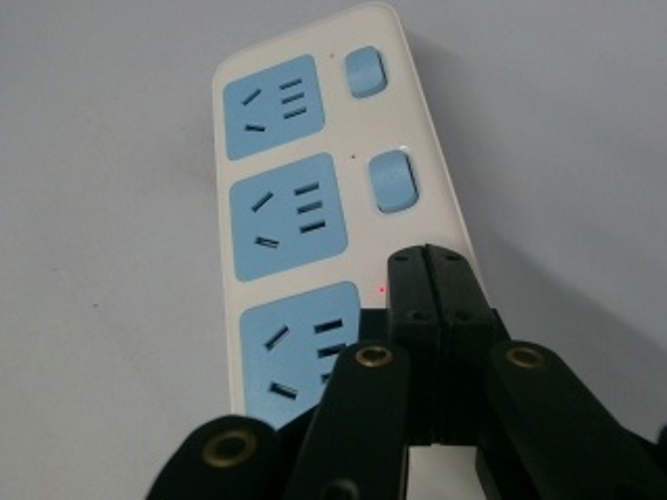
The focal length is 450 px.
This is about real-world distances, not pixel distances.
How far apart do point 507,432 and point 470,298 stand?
24 mm

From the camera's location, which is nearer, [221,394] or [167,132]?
[221,394]

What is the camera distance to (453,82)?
16.5cm

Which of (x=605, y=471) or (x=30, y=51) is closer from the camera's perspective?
(x=605, y=471)

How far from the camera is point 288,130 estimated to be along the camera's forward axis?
0.145 meters

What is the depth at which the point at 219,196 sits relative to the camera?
0.144 meters

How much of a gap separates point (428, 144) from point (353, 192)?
0.083 ft

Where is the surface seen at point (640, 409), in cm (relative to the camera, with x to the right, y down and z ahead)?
(7.9, 4.1, 10.9)

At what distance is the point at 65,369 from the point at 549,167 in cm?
18.7

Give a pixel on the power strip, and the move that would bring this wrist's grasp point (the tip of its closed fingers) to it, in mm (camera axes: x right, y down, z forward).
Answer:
[301,196], offset (-29, -22, 23)

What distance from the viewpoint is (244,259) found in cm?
13.2

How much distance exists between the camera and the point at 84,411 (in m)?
0.168

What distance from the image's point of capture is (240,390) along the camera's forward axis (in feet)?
0.390

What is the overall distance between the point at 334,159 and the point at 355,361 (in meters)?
0.079

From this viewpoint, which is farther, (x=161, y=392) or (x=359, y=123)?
(x=161, y=392)

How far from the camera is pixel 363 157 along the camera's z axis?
13.2 centimetres

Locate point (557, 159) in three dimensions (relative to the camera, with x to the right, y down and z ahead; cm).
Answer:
(7.3, -3.0, 14.1)

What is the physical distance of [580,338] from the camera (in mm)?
120
